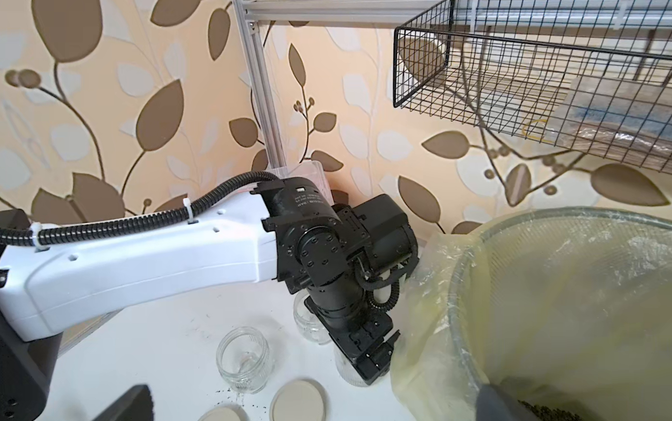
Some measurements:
- Would point <577, 340> be more than 70 centimetres from the camera in this shot? Reply YES or NO.
- NO
- For the log: distance between point <453, 247> and point <372, 74>? Round it. Write numbers in words.
- forty-two centimetres
- How far are point <545, 253> and point <577, 340> from each other? Round it. Write numbers in words.
- eleven centimetres
- Seen from the camera, which is farther off, point <535, 15> or point <181, 59>?
- point <181, 59>
- Give the depth of point <372, 74> relative to the camera. Round it. Write numbers in words.
- sixty-three centimetres
- the depth at point <51, 61>? Round it. Write numbers in words.
- fifty-one centimetres
- From where the camera sits, does point <453, 247> lie nearer than point <545, 253>? Reply YES or NO.
- YES
